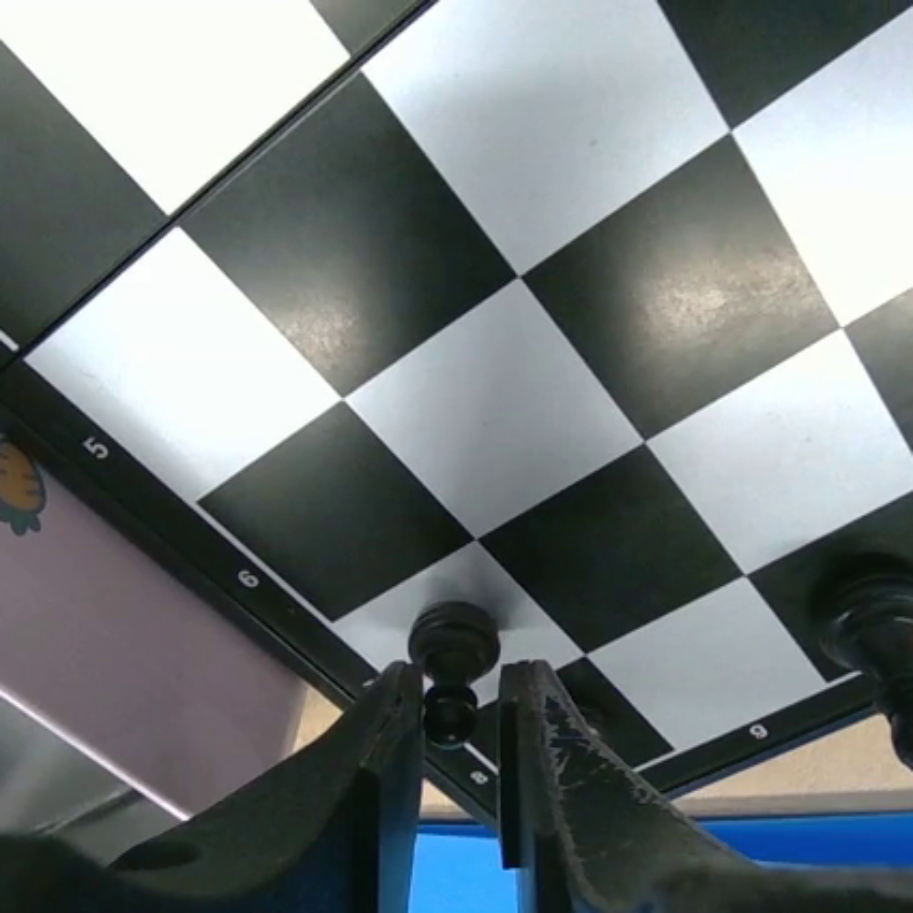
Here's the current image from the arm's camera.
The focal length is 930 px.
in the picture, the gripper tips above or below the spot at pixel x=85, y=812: Above
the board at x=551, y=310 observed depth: 5 in
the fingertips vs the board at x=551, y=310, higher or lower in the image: Lower
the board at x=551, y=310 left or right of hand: Right
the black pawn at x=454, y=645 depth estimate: 6 in
